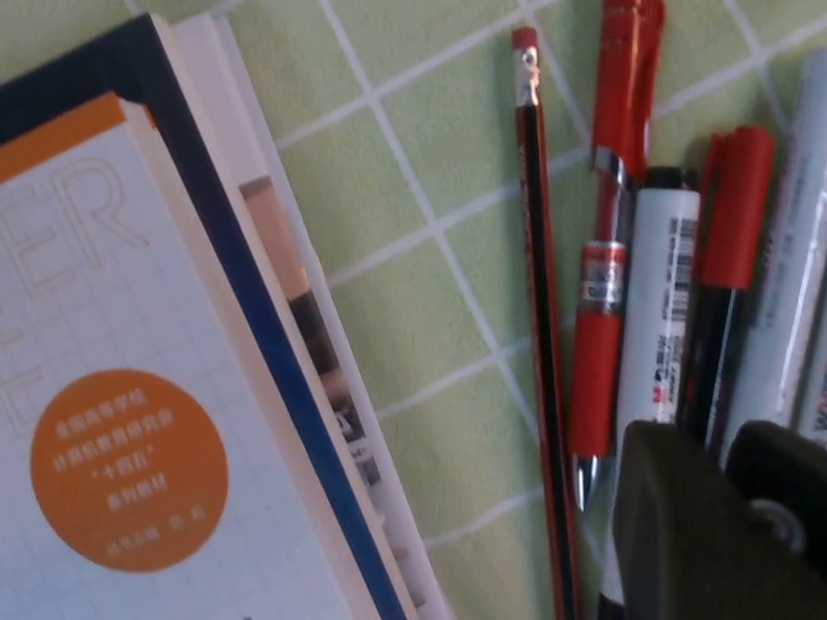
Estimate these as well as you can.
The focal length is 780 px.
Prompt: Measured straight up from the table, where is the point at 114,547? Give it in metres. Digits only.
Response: 0.035

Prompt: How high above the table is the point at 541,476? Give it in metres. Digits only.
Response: 0.000

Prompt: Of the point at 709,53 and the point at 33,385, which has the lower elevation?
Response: point at 709,53

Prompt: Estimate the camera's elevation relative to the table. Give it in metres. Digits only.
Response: 0.222

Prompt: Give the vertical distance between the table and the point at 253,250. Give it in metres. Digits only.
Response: 0.017

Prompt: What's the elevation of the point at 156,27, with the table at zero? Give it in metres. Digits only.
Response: 0.018

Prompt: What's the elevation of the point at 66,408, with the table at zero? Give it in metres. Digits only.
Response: 0.036

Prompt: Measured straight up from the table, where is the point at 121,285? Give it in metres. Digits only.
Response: 0.036

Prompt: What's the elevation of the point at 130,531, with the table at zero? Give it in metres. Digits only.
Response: 0.035

